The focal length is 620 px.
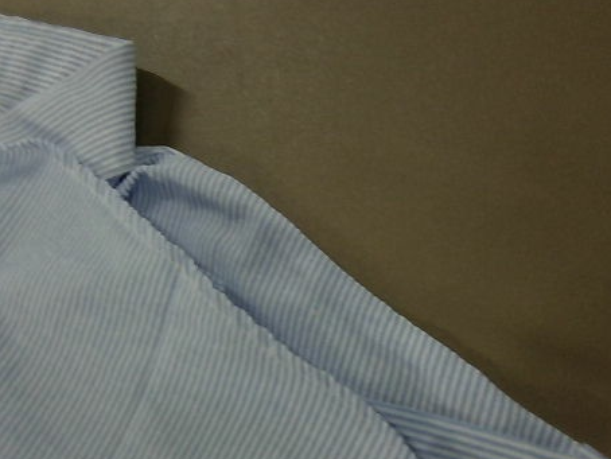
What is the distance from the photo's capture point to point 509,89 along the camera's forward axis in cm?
19.5

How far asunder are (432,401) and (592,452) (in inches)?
1.74

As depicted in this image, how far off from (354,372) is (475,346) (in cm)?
3.8

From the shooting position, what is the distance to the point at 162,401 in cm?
20.5

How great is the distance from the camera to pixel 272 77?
0.736ft

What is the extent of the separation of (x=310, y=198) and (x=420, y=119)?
0.044 metres

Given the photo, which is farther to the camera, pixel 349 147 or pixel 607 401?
pixel 349 147

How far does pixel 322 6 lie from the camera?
22.3 cm

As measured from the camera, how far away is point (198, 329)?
0.658 ft

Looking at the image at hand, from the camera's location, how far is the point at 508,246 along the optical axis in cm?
18.6

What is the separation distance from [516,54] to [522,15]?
1.3cm

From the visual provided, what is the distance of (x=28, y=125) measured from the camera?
246 millimetres

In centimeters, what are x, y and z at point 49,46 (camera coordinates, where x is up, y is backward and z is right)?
(7.4, -25.3, -10.3)

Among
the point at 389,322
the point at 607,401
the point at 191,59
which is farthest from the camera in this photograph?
the point at 191,59

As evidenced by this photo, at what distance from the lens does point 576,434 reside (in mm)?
171

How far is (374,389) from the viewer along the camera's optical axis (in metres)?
0.190

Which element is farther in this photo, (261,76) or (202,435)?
(261,76)

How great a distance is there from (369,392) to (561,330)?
59 mm

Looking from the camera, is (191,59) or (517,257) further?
(191,59)

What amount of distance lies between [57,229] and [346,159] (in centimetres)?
11.2

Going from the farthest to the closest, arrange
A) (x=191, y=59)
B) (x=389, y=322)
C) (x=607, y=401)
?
(x=191, y=59), (x=389, y=322), (x=607, y=401)

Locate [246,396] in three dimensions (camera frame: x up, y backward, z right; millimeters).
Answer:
(-54, -198, -19)

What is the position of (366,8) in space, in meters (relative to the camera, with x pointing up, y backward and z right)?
(0.075, -0.217, 0.021)
